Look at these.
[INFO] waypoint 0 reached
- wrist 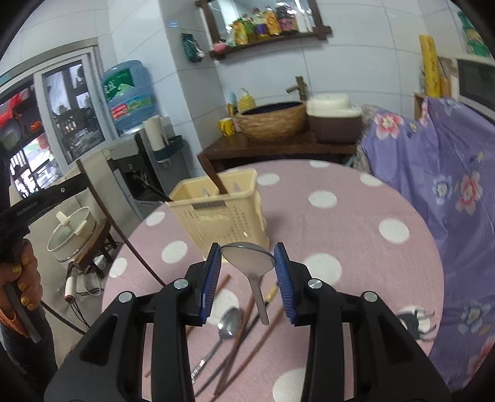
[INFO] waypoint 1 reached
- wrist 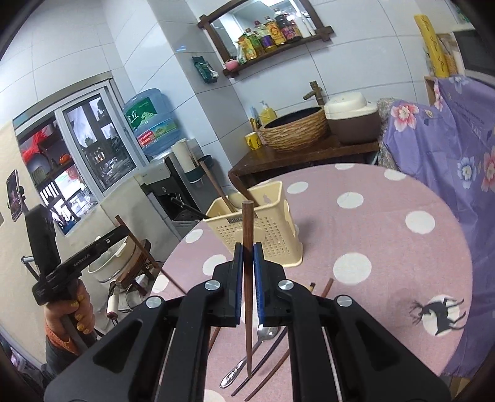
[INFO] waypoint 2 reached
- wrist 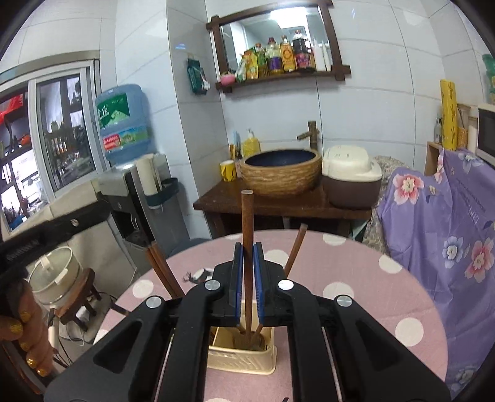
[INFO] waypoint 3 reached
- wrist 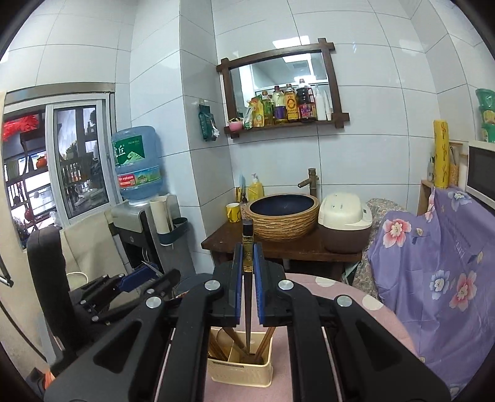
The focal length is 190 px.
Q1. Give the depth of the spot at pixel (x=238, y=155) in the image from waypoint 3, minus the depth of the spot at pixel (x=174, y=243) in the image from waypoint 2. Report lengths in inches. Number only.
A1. 9.4

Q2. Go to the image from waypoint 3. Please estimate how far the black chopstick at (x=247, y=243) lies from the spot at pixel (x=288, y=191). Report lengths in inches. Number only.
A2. 43.8

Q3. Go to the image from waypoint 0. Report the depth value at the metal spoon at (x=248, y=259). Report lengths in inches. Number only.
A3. 4.6

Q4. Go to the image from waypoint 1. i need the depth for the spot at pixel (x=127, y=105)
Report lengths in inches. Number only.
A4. 32.4

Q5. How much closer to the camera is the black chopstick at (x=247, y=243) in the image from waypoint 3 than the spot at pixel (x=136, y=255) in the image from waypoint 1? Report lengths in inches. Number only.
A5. 20.4

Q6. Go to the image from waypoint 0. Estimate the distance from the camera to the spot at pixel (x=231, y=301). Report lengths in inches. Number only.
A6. 11.3

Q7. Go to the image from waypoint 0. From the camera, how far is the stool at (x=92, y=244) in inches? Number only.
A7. 19.1

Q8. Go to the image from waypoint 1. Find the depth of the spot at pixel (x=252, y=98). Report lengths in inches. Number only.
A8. 47.0

